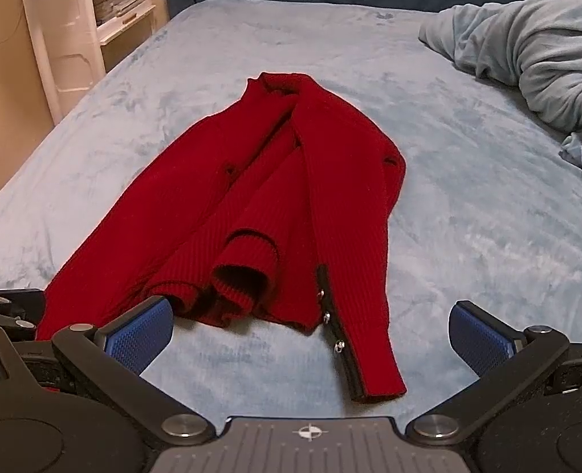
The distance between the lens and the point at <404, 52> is 107.4 centimetres.
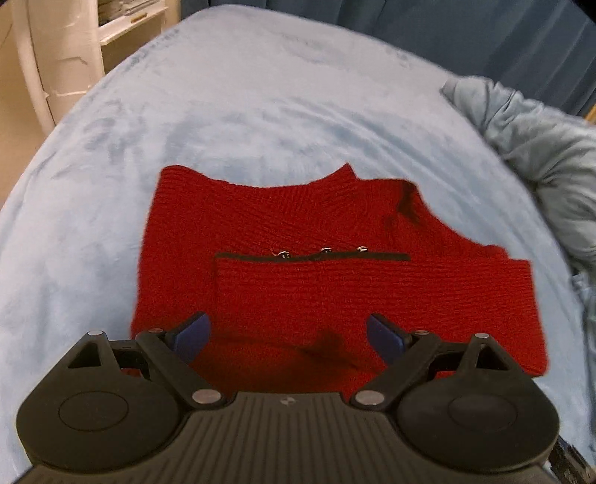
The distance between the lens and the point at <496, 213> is 39.3 centimetres.
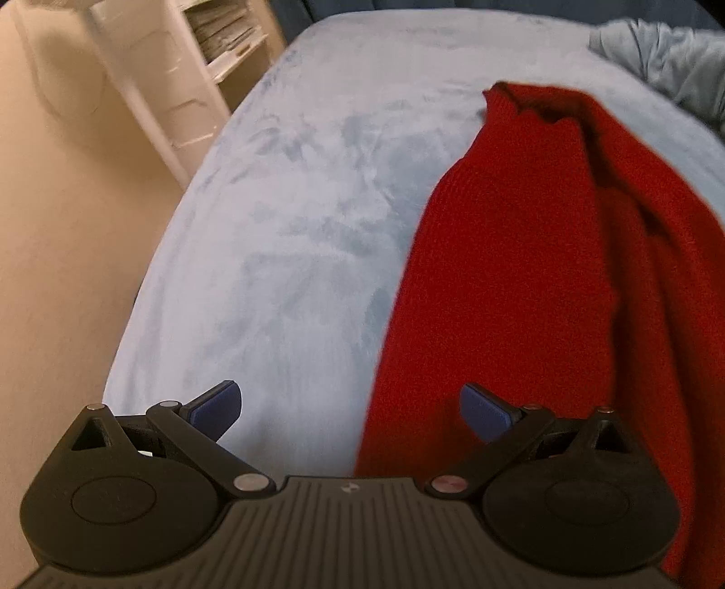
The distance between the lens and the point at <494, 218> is 24.8 centimetres.
